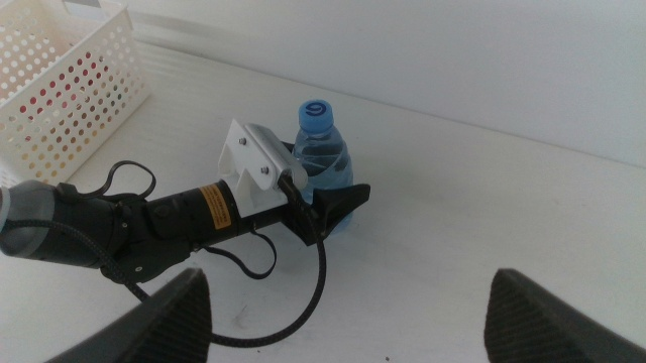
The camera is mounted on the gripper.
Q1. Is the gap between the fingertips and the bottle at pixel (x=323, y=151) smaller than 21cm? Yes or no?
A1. No

